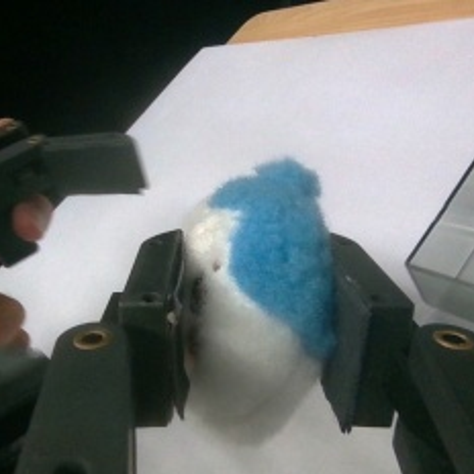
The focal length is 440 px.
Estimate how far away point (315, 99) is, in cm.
37.9
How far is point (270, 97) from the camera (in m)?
0.423
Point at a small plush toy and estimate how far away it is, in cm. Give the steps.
Pixel: (258, 254)
Edges: (190, 303), (331, 299)
Span in pixels = √((331 − 190)² + (303 − 299)²) = 141 px
Physical span ≈ 2.8 cm
Distance = focal length × physical span ÷ span in pixels = 440 × 2.8 ÷ 141 = 8.7 cm
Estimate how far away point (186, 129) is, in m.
0.478
